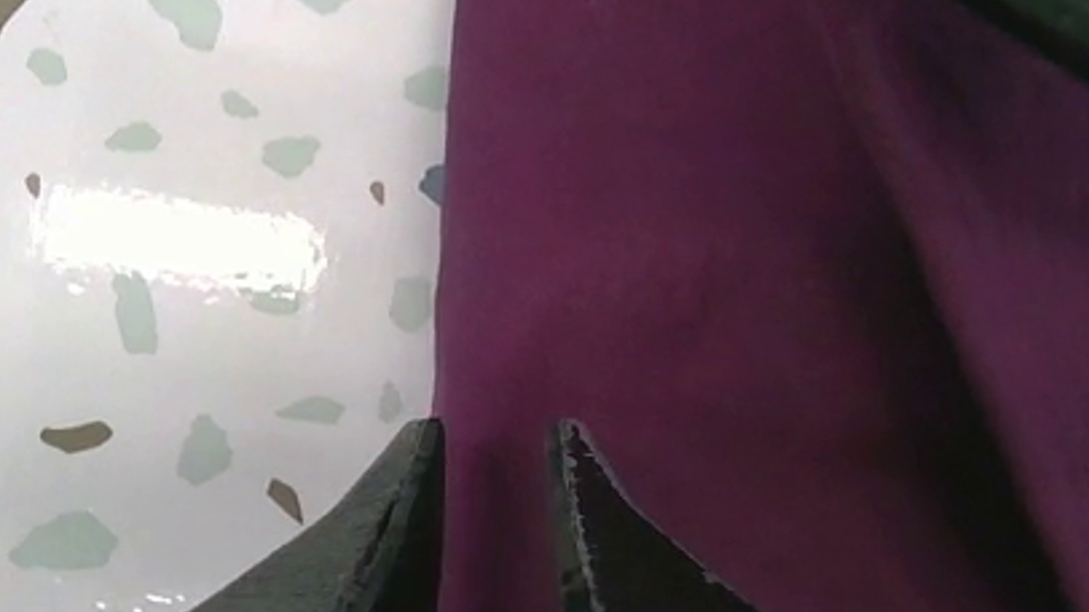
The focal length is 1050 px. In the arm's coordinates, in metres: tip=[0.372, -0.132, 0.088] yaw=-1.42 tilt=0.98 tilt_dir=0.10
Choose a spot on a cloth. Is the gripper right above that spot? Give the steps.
Cloth: at (701, 154)
Spot straight below the gripper: (488, 431)
Error right in the image: about 0.045 m
Error up in the image: about 0.058 m
Image right, in the arm's axes = (cos(yaw), sin(yaw)) = (cos(-1.42), sin(-1.42)) = (0.150, -0.989)
Image up, in the arm's axes = (-sin(yaw), cos(yaw)) = (0.989, 0.150)
Move = error right * image right + error up * image up = 0.045 * (0.150, -0.989) + 0.058 * (0.989, 0.150) = (0.064, -0.036) m
Target = tip + move = (0.372, -0.132) + (0.064, -0.036) = (0.436, -0.168) m
Length of the move = sqrt(0.064^2 + (-0.036)^2) = 0.073 m
Lined up (within 0.02 m)? 0.073 >= 0.02, so no
